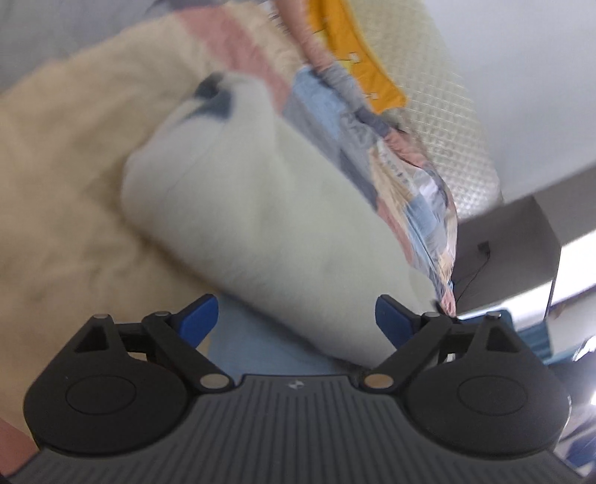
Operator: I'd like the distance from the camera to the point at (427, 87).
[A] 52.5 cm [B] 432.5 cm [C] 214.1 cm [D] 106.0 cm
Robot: D
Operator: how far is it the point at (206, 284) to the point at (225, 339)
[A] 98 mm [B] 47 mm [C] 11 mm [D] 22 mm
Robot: B
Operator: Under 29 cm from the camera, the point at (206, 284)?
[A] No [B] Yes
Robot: B
